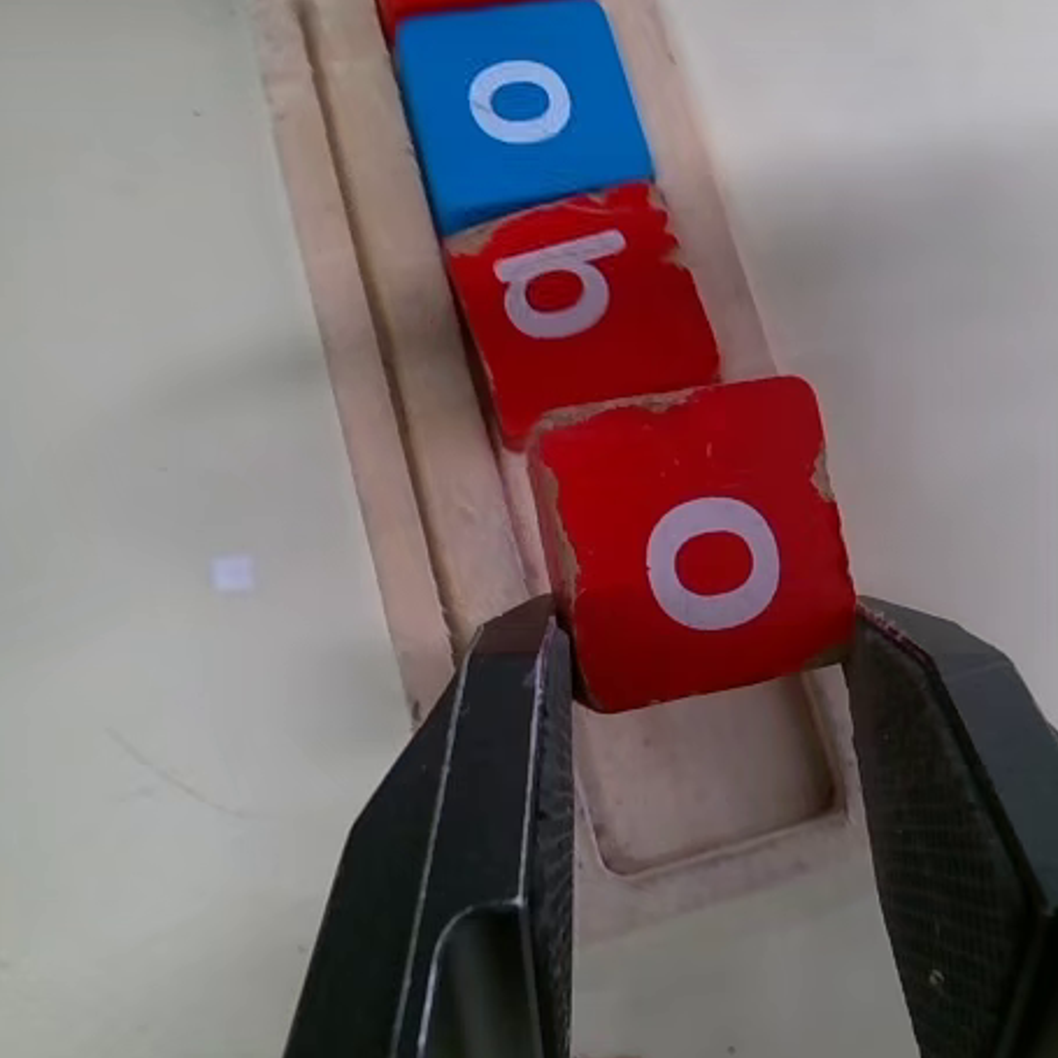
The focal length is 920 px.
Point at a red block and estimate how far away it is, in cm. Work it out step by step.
Location: (698, 566)
Edges: (665, 398), (722, 690)
Span in the image = √((722 - 665)² + (690 - 398)²) = 298 px
Physical span ≈ 3.0 cm
Depth = focal length × physical span / span in the image = 920 × 3.0 / 298 = 9.3 cm
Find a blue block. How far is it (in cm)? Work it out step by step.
Location: (517, 98)
Edges: (413, 131), (624, 73)
Span in the image = √((624 - 413)² + (131 - 73)²) = 219 px
Physical span ≈ 3.2 cm
Depth = focal length × physical span / span in the image = 920 × 3.2 / 219 = 13.4 cm
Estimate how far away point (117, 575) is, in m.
0.120
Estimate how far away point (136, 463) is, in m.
0.123
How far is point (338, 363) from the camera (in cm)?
12.7
